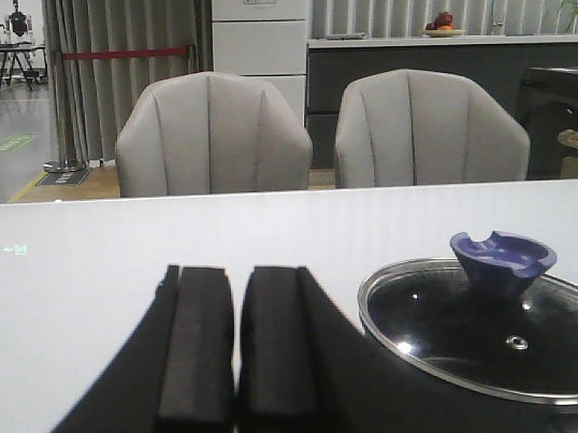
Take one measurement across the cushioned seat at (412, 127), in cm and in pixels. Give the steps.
Physical size ~ 42.3 cm
Opposite edges: (337, 130), (518, 123)
Size in pixels = sqrt((518 - 337)**2 + (130 - 123)**2) = 181 px
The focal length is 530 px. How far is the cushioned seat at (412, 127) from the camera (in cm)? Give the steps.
Distance = focal length * physical size / size in pixels = 530 * 42.3 / 181 = 123.9 cm
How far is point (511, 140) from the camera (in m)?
1.24
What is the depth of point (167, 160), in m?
1.24
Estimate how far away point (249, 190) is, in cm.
127.9
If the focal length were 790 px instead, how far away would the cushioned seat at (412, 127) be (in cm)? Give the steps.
Distance = focal length * physical size / size in pixels = 790 * 42.3 / 181 = 184.6 cm
